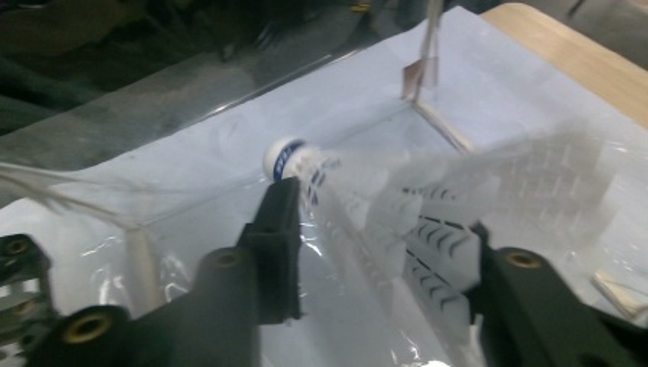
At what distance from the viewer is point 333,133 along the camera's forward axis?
0.895ft

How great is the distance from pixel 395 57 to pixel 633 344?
0.30 m

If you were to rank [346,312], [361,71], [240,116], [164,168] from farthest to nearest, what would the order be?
[361,71]
[240,116]
[164,168]
[346,312]

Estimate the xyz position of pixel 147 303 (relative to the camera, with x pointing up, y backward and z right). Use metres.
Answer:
(-0.074, -0.202, -0.108)

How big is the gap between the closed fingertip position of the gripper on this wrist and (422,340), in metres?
0.12

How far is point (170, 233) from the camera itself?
0.23 m

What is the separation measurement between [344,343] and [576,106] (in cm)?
27.2

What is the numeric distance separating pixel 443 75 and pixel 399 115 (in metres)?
0.07

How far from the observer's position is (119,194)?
248 mm

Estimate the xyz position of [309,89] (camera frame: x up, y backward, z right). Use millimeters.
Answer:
(84, -300, -13)

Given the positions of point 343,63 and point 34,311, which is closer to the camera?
point 34,311

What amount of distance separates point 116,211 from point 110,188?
0.076 feet

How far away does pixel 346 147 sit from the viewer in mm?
265

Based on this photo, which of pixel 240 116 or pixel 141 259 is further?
pixel 240 116

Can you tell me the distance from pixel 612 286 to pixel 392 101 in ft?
0.65

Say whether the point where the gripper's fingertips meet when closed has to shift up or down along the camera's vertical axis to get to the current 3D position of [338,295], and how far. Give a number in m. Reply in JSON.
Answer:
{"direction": "down", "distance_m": 0.063}

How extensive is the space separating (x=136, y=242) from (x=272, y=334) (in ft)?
0.38

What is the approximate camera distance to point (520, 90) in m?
0.29

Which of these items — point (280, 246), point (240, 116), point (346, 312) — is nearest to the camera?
point (280, 246)

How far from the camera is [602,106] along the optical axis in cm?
27.9

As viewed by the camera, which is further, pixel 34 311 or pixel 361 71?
pixel 361 71

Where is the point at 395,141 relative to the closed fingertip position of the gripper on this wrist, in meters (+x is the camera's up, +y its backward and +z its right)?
(0.040, -0.154, 0.048)

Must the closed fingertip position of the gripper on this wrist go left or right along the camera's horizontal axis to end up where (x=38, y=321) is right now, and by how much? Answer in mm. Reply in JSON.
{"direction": "left", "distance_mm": 94}

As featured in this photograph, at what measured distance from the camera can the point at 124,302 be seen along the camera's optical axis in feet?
0.68

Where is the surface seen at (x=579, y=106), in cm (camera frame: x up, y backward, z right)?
(6.5, -28.0, 21.8)

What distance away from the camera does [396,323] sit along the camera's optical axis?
0.642 ft

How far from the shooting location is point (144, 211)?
0.787 feet
